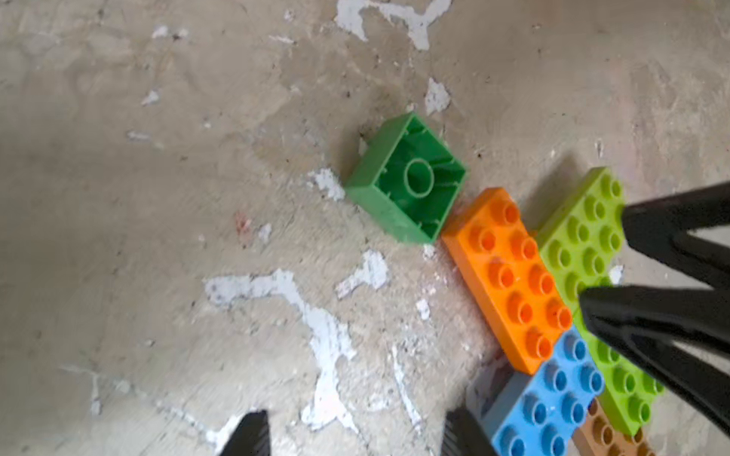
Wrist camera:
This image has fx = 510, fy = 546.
As for the surface at column 265, row 185 and the surface at column 498, row 308, the farther away is the surface at column 498, row 308.
As for the surface at column 9, row 82 and the surface at column 348, row 173, the farther away is the surface at column 348, row 173.
Relative to the camera, the dark green square plastic brick at column 408, row 178 sits at a depth of 7.3 in.
The surface at column 340, row 72 has a depth from the camera of 7.3 in.
